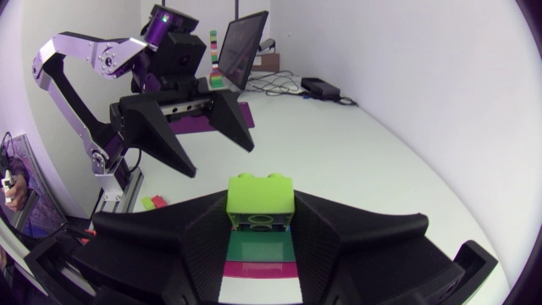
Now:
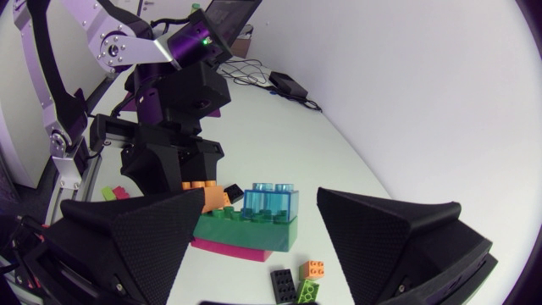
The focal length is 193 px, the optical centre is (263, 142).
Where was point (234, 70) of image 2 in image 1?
[265, 84]
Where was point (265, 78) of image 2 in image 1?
[297, 85]
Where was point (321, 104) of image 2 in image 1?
[356, 99]
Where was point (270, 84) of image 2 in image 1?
[303, 90]
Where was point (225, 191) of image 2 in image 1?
hidden
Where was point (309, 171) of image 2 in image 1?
[347, 164]
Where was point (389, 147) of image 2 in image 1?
[428, 125]
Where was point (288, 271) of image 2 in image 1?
hidden
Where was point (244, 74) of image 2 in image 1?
[275, 85]
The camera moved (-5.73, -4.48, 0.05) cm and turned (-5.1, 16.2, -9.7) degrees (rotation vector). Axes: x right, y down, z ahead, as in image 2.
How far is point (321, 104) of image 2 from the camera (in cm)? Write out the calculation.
Same point in image 1: (356, 99)
Lens distortion: too large to triangulate
Depth ≈ 97.8 cm
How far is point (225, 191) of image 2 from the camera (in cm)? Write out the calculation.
Same point in image 1: hidden, so can't triangulate
Depth ≈ 38.0 cm
